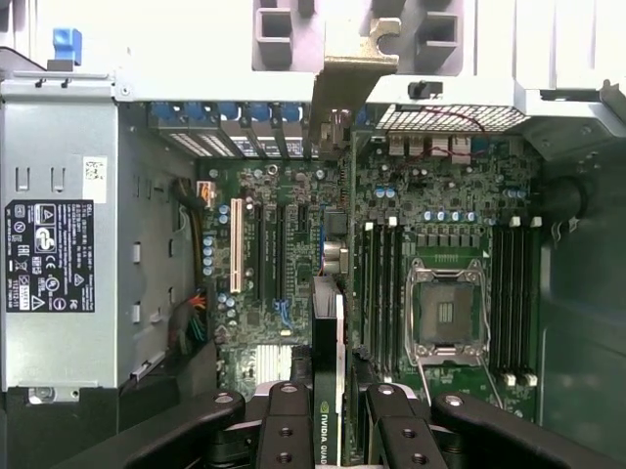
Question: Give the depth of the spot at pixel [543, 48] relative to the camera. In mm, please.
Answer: 383

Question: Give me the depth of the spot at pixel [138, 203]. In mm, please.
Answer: 245

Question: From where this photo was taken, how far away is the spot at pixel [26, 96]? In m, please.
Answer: 0.213

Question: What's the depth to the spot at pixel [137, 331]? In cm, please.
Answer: 24.6

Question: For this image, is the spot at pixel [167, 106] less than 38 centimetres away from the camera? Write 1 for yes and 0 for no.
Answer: 1

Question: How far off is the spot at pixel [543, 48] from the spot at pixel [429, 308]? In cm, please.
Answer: 28.5

